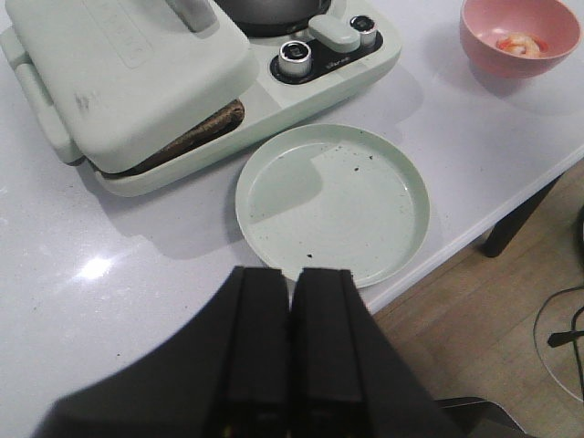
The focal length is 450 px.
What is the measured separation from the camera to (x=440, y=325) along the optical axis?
1177mm

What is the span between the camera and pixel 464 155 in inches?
18.94

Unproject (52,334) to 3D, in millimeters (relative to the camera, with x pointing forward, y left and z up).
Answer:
(371, 198, -111)

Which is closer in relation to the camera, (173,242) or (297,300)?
(297,300)

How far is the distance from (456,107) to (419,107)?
0.141ft

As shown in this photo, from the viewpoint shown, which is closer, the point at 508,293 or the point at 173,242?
the point at 173,242

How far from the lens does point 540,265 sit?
1.273 m

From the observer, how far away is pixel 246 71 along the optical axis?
369mm

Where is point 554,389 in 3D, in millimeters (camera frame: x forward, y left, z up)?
(1102, -639, -465)

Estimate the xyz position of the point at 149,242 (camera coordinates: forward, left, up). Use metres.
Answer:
(0.418, 0.134, -0.040)

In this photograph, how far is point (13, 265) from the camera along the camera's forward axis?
1.319ft

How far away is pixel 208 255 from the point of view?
1.351 feet

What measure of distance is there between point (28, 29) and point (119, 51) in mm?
111

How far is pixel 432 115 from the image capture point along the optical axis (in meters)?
0.512

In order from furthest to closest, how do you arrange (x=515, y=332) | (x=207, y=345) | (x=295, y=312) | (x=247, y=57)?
(x=515, y=332)
(x=247, y=57)
(x=295, y=312)
(x=207, y=345)

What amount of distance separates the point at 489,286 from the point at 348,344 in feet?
4.225

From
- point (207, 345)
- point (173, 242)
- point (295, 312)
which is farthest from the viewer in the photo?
point (173, 242)

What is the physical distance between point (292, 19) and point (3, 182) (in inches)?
13.31

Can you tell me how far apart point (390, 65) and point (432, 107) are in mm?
76

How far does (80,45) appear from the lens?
39.4cm

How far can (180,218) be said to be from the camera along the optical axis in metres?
0.431

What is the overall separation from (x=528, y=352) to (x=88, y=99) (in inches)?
46.84

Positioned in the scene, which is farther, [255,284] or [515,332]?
[515,332]
